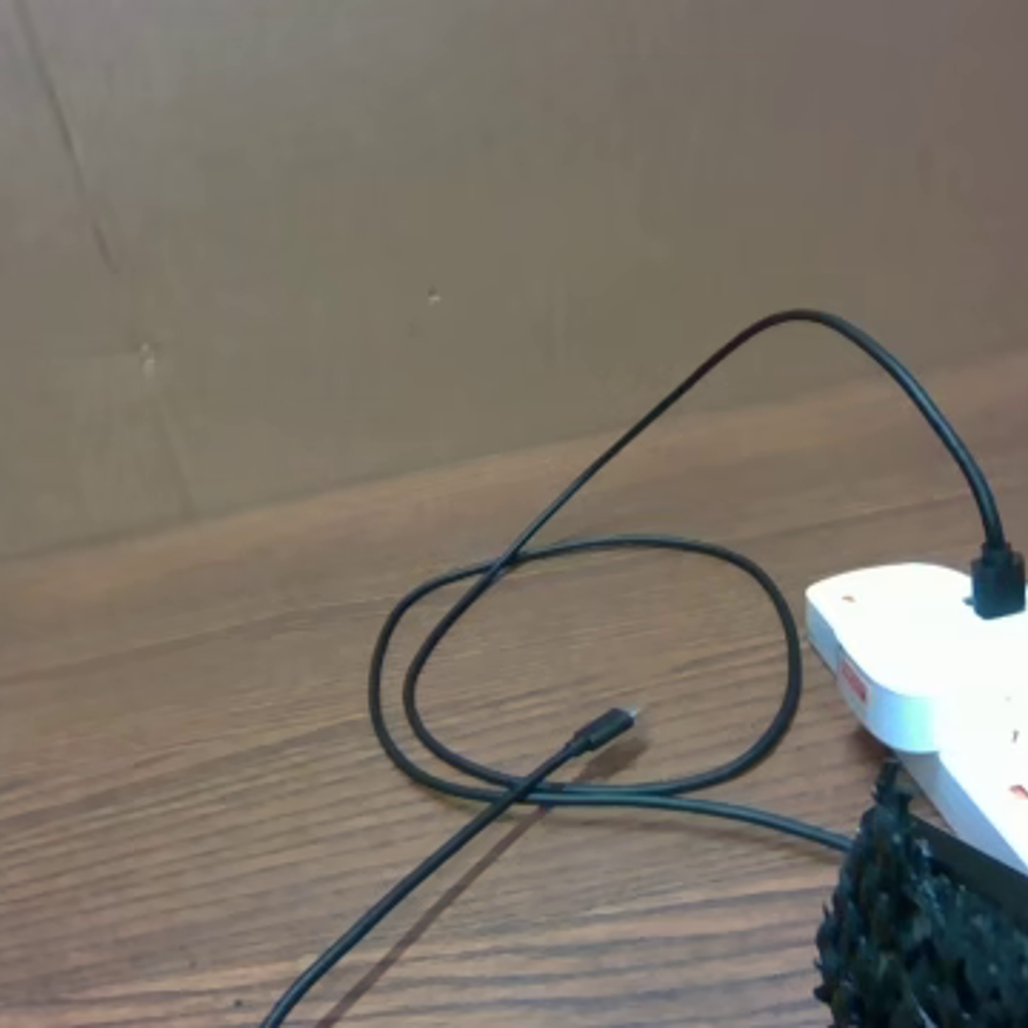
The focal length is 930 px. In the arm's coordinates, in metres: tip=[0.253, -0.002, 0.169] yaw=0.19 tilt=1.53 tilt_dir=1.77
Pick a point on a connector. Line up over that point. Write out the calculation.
Connector: pixel (1000, 561)
Spot straight below the gripper: below the image
Error right in the image ≈ 0.163 m
Error up in the image ≈ 0.175 m
Image right, in the arm's axes = (cos(yaw), sin(yaw)) = (cos(0.19), sin(0.19)) = (0.982, 0.189)
Image up, in the arm's axes = (-sin(yaw), cos(yaw)) = (-0.189, 0.982)
Move = error right × image right + error up × image up = 0.163 × (0.982, 0.189) + 0.175 × (-0.189, 0.982) = (0.127, 0.203) m
New position = tip + move = (0.253, -0.002) + (0.127, 0.203) = (0.380, 0.201) m
Distance to move = √(0.127² + 0.203²) = 0.239 m
Lined up to begin with (within 0.02 m)? 0.239 ≥ 0.02, so no
